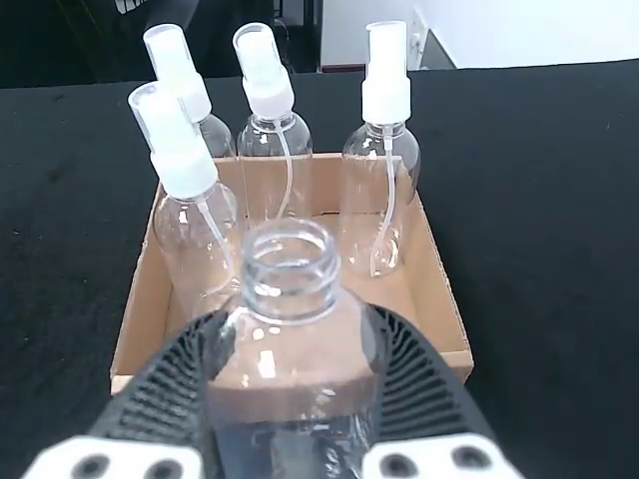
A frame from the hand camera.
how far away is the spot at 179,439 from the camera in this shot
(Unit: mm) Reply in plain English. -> The spot at 179,439 lies at roughly 83mm from the camera.
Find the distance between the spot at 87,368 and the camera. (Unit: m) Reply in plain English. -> From the viewpoint of this photo, the spot at 87,368 is 0.241m away.
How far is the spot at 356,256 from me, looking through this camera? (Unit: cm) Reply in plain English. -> Looking through the camera, the spot at 356,256 is about 28.3cm away.
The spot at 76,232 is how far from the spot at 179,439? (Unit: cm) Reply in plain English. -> The distance separating the spot at 179,439 and the spot at 76,232 is roughly 25.8cm.
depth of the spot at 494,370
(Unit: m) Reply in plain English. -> The z-distance from the camera to the spot at 494,370 is 0.239m.
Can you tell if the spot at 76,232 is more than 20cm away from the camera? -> yes
